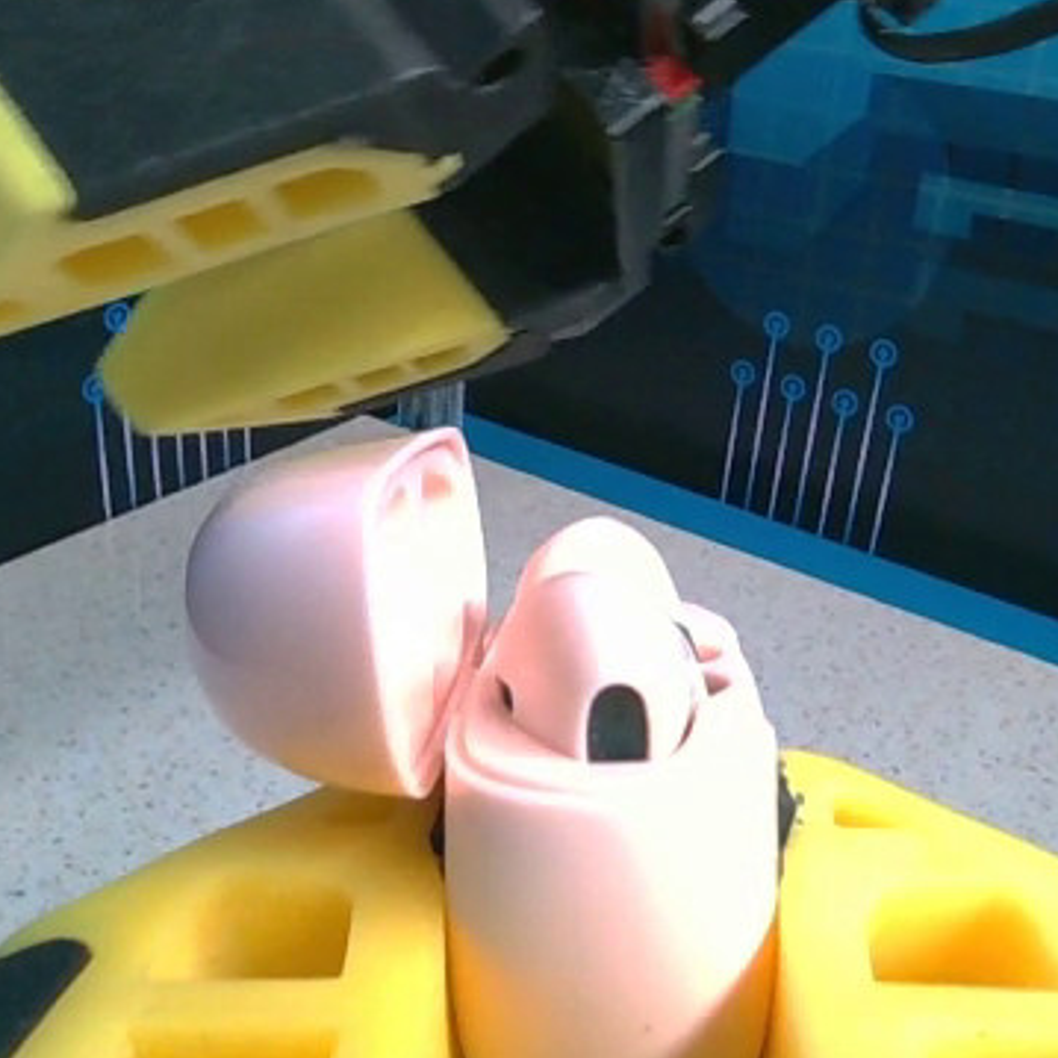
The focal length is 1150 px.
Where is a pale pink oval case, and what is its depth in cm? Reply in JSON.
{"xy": [593, 735], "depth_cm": 6.9}
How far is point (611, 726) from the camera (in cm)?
6.9
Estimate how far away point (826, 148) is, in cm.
70.4
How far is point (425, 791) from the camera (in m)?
0.076
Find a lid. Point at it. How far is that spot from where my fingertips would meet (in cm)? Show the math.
Where the fingertips would meet: at (613, 823), depth ≈ 9.3 cm
Lid: at (340, 573), depth ≈ 7.4 cm
Forward = object depth − fingertip depth = 7.4 − 9.3 = -1.9 cm
Right of the fingertips ≈ -1.8 cm
Down from the fingertips ≈ -2.3 cm
Straight-line distance = √(forward² + right² + down²) = √((-1.9)² + (-1.8)² + (-2.3)²) = 3.5 cm
